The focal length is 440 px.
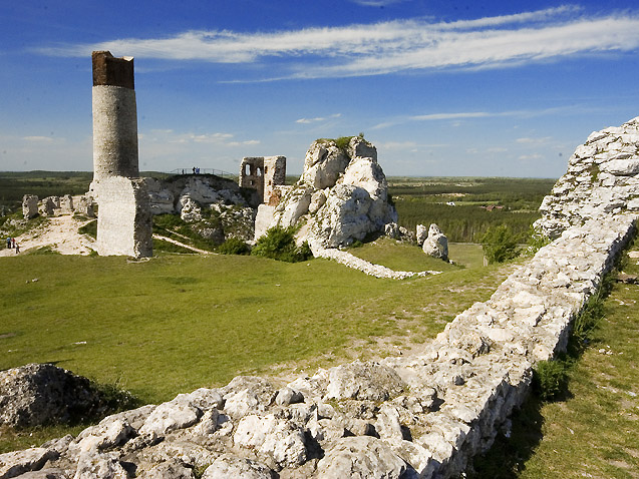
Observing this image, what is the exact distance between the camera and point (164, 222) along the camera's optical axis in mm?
42171

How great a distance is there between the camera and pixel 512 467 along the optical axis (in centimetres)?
476

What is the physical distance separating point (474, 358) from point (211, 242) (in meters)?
36.9

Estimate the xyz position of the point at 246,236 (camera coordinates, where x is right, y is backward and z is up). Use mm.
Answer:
(-7060, -42442, 244)

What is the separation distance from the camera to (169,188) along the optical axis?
45.3m

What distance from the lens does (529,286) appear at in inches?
354

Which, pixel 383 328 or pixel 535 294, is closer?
pixel 535 294

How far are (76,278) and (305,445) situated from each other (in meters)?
19.1

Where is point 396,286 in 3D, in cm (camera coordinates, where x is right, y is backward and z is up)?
(301, -1703, -182)

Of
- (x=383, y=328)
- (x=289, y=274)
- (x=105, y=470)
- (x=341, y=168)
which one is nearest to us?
(x=105, y=470)

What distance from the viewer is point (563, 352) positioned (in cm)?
700

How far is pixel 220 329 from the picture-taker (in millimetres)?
12779

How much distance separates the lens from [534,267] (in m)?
10.4

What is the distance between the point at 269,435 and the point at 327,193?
28498mm

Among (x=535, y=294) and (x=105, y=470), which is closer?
(x=105, y=470)

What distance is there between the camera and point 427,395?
4734mm

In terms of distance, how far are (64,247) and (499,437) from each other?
36.1 m

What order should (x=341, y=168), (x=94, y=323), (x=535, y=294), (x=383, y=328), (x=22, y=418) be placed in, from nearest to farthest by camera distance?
(x=22, y=418), (x=535, y=294), (x=383, y=328), (x=94, y=323), (x=341, y=168)

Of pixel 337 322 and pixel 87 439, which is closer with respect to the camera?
pixel 87 439

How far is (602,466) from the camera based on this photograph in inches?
188

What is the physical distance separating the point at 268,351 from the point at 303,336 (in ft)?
3.81

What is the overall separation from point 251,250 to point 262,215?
4.84 meters

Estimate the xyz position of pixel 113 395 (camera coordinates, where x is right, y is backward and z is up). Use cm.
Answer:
(-351, -754, -266)
